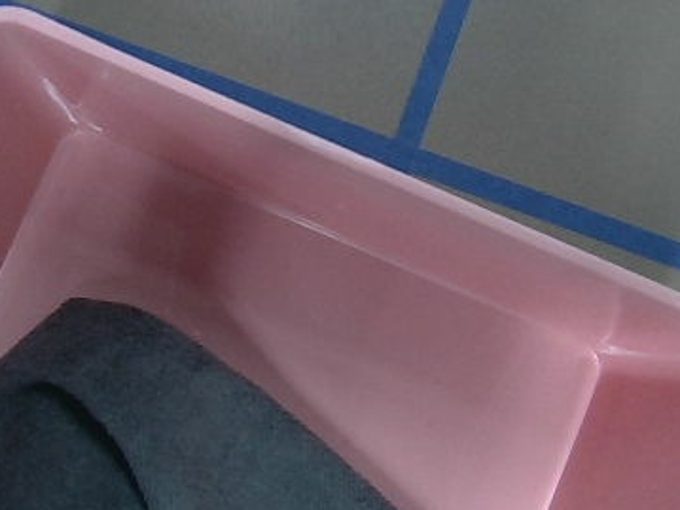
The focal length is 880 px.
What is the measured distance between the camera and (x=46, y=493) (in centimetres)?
28.9

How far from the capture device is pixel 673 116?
35.2 cm

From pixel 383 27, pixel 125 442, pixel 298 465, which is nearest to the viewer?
pixel 125 442

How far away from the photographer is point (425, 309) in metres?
0.33

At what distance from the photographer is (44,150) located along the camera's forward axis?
1.008ft

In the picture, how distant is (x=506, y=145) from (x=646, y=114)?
0.186ft

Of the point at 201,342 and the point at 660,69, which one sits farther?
the point at 660,69

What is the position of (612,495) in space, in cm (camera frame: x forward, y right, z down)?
(30.5, 9.1, 8.1)

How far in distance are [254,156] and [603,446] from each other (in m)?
0.16

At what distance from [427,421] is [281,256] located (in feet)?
0.27

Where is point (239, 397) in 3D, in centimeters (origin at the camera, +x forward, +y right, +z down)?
(30.9, -3.6, 5.0)

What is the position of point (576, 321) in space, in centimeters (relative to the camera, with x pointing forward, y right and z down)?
(31.6, 8.3, 2.3)

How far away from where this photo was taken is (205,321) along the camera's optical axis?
1.064 ft

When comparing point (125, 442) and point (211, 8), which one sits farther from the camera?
point (211, 8)

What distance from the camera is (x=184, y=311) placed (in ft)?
1.06

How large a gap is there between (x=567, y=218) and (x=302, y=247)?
10.3 centimetres

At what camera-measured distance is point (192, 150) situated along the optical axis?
0.29 metres

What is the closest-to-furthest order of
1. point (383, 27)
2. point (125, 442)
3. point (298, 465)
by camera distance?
point (125, 442), point (298, 465), point (383, 27)

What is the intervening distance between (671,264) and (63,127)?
23.6 centimetres

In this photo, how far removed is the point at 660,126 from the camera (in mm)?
352

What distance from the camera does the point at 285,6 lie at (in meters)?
0.34

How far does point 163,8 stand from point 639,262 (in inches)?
8.15
